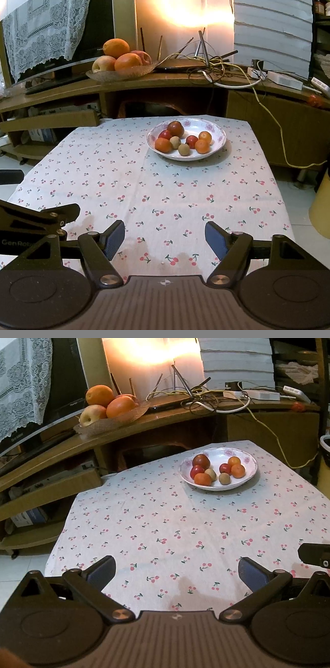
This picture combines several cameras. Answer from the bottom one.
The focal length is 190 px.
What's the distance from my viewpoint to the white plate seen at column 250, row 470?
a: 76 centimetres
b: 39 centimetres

b

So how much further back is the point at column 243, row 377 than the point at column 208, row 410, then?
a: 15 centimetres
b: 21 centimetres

b

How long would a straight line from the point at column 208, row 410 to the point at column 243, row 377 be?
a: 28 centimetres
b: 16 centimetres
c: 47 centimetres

c

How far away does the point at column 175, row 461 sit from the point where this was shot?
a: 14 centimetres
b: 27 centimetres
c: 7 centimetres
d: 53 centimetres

d

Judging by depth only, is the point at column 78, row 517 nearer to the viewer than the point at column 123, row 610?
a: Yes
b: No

b

